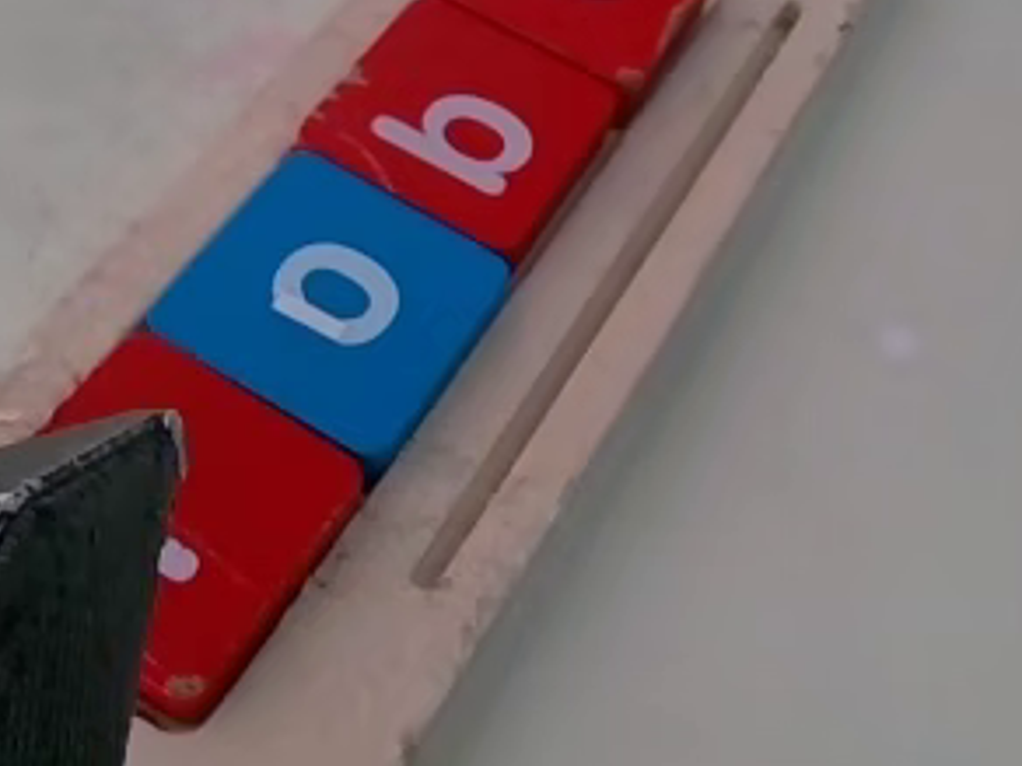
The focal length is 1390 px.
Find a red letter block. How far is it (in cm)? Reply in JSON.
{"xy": [456, 117], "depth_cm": 17.4}
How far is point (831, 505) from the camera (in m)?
0.17
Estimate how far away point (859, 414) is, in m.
0.17
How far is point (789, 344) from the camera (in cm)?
17.7
